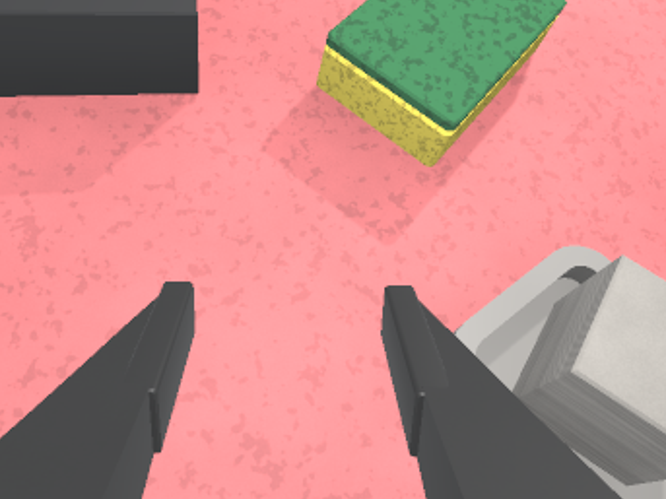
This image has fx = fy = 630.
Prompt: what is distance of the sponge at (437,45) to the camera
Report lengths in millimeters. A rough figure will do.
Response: 242 millimeters.

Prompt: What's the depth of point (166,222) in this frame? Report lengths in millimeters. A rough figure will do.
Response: 224 millimeters.

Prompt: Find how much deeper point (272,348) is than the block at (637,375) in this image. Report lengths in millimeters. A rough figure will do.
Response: 33 millimeters.

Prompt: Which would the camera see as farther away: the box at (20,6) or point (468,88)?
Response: Point (468,88).

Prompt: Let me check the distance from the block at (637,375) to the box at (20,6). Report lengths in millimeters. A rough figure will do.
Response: 221 millimeters.

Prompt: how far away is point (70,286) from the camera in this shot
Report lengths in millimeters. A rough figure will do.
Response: 208 millimeters.

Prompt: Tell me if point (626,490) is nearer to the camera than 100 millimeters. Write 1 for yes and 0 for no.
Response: 0

